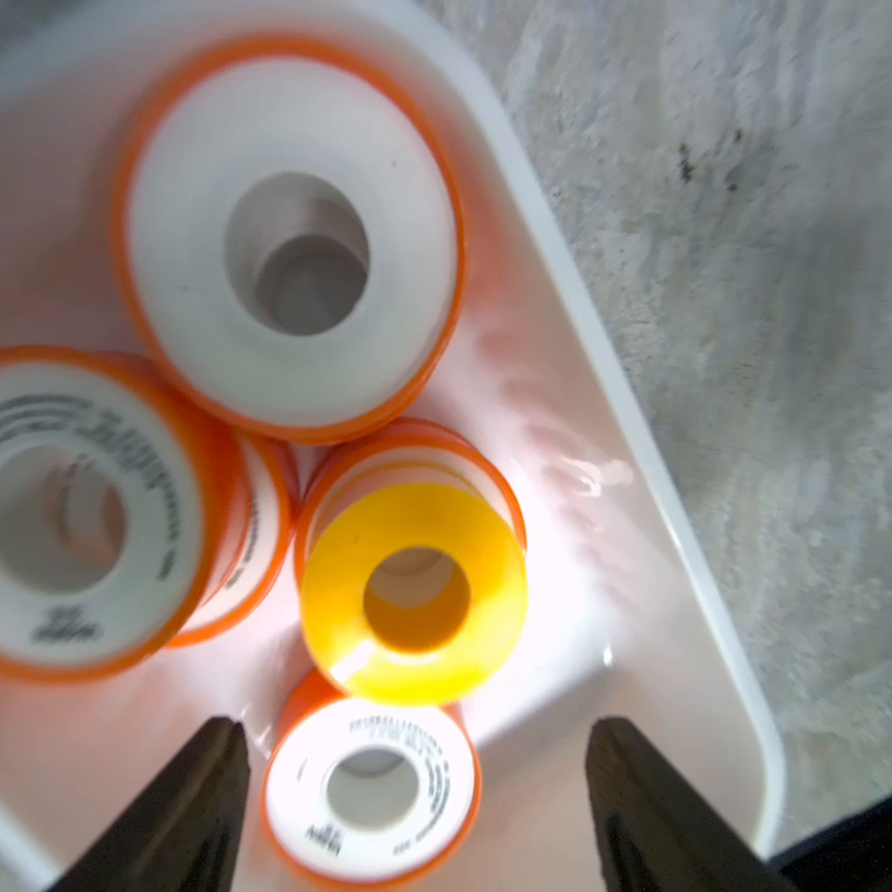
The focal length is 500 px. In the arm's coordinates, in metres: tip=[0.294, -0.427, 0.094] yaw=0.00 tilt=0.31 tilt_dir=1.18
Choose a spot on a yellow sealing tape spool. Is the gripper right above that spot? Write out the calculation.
Yellow sealing tape spool: pixel (404, 655)
Where the gripper would land: (401, 634)
Offset right in the picture ~ 0.001 m
Offset up in the picture ~ -0.005 m
Picture right, in the arm's axes = (cos(yaw), sin(yaw)) = (cos(0.00), sin(0.00)) = (1.000, 0.000)
Picture up, in the arm's axes = (-sin(yaw), cos(yaw)) = (0.000, 1.000)
Move = offset right * picture right + offset up * picture up = 0.001 * (1.000, 0.000) + (-0.005) * (0.000, 1.000) = (0.001, -0.005) m
New position = tip + move = (0.294, -0.427) + (0.001, -0.005) = (0.295, -0.432) m
Distance to move = sqrt(0.001**2 + (-0.005)**2) = 0.005 m
Lined up (within 0.02 m)? 0.005 < 0.02, so yes
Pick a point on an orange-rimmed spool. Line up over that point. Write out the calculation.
Orange-rimmed spool: pixel (37, 615)
Where the gripper would land: (401, 634)
Offset right in the picture ~ -0.081 m
Offset up in the picture ~ 0.014 m
Picture right, in the arm's axes = (cos(yaw), sin(yaw)) = (cos(0.00), sin(0.00)) = (1.000, 0.000)
Picture up, in the arm's axes = (-sin(yaw), cos(yaw)) = (0.000, 1.000)
Move = offset right * picture right + offset up * picture up = -0.081 * (1.000, 0.000) + 0.014 * (0.000, 1.000) = (-0.081, 0.014) m
New position = tip + move = (0.294, -0.427) + (-0.081, 0.014) = (0.213, -0.413) m
Distance to move = sqrt((-0.081)**2 + 0.014**2) = 0.082 m
Lined up before the move (within 0.02 m)? 0.082 >= 0.02, so no
